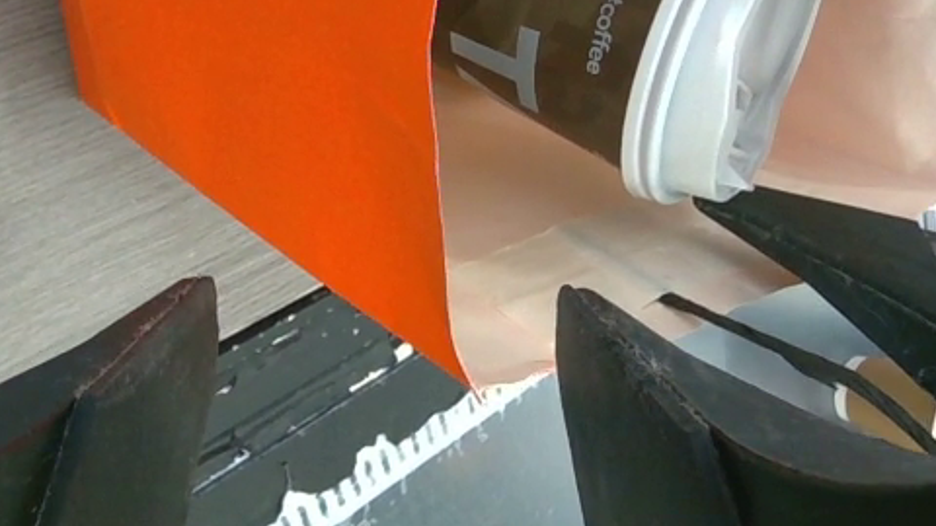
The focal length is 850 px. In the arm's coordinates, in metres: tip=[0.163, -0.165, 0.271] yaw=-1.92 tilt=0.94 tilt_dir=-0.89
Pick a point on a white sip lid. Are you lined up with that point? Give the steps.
White sip lid: at (734, 22)
Where the gripper would land if lowered vertically: (44, 182)
Error right in the picture ~ 0.096 m
Error up in the picture ~ 0.052 m
Picture right, in the arm's axes = (cos(yaw), sin(yaw)) = (cos(-1.92), sin(-1.92)) = (-0.342, -0.940)
Picture up, in the arm's axes = (-sin(yaw), cos(yaw)) = (0.940, -0.342)
Move = error right * picture right + error up * picture up = 0.096 * (-0.342, -0.940) + 0.052 * (0.940, -0.342) = (0.016, -0.108) m
Target = tip + move = (0.163, -0.165) + (0.016, -0.108) = (0.179, -0.273) m
Length of the move = sqrt(0.016**2 + (-0.108)**2) = 0.109 m
Lined up (within 0.02 m)? 0.109 >= 0.02, so no
